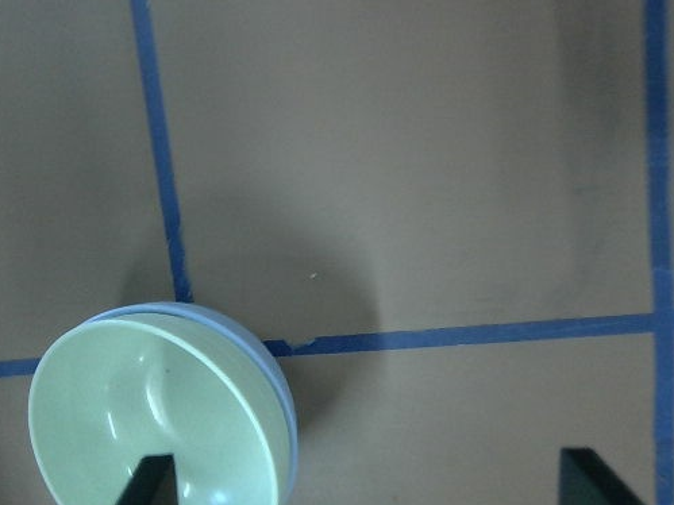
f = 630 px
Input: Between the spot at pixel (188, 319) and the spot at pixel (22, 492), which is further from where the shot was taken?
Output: The spot at pixel (22, 492)
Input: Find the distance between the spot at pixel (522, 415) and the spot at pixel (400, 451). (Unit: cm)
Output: 6.8 cm
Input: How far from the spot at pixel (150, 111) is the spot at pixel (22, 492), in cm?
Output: 25.6 cm
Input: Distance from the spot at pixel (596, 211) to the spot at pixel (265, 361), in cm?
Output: 17.4 cm
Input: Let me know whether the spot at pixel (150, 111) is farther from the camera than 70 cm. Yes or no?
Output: No
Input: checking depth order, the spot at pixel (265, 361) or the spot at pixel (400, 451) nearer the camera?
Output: The spot at pixel (265, 361)
